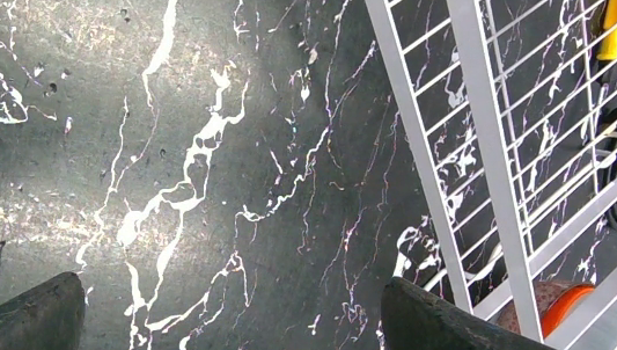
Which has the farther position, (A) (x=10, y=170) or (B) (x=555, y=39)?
(B) (x=555, y=39)

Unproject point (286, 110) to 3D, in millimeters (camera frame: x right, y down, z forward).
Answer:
(-14, -38, 305)

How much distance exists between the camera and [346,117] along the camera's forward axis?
334 millimetres

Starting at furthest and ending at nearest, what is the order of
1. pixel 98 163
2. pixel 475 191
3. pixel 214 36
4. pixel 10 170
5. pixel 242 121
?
1. pixel 475 191
2. pixel 242 121
3. pixel 214 36
4. pixel 98 163
5. pixel 10 170

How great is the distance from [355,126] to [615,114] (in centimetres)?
31.7

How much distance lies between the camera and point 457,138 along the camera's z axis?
0.401m

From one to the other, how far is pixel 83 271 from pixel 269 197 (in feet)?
0.388

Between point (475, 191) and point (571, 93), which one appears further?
point (571, 93)

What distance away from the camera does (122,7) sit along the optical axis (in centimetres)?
23.8

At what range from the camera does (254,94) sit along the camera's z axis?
11.42 inches

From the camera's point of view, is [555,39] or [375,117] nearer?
[375,117]

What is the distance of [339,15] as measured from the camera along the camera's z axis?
0.314 metres

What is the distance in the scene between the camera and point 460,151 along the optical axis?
40.7 centimetres

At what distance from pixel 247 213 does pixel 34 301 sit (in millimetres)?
201

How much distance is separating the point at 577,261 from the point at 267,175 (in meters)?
0.404

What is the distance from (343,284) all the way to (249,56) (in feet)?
0.578

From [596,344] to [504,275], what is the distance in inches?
4.86

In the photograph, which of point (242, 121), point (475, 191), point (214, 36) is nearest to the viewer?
point (214, 36)

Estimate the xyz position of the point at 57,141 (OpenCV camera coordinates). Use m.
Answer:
(-0.122, -0.017, 0.231)

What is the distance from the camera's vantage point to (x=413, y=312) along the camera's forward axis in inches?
4.84

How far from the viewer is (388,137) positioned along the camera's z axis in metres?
0.359

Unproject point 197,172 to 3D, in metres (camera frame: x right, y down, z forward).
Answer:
(-0.063, -0.002, 0.279)

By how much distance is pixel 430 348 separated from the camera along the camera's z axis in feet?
0.368
